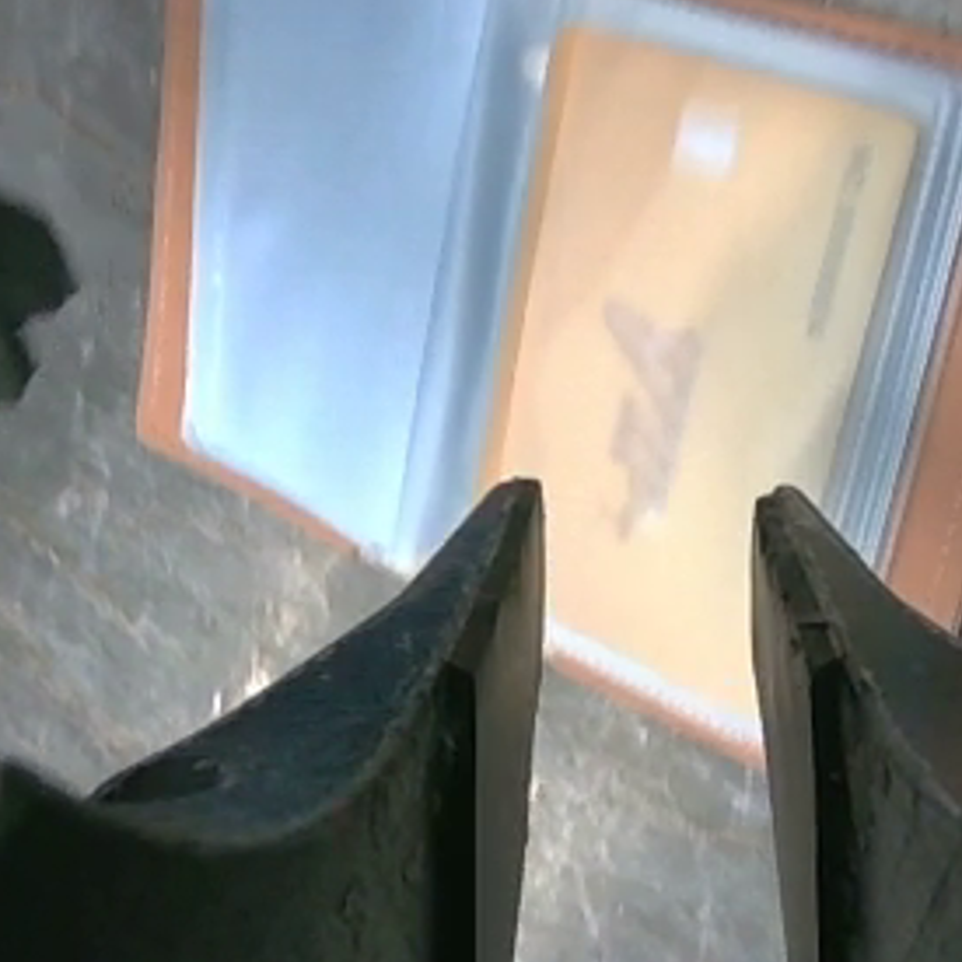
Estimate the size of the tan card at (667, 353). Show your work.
Actual size ≈ 8.5 cm
Opposite edges: (591, 640), (743, 72)
Size in pixels = √((743 − 591)² + (640 − 72)²) = 588 px
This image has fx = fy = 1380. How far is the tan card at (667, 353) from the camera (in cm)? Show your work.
Distance from the camera = focal length × actual size ÷ size in pixels = 1380 × 8.5 ÷ 588 = 19.9 cm
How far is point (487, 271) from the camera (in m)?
0.205
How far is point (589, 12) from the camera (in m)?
0.195
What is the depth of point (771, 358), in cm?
18.4
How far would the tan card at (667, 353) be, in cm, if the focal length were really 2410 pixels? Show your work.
Distance from the camera = focal length × actual size ÷ size in pixels = 2410 × 8.5 ÷ 588 = 34.8 cm
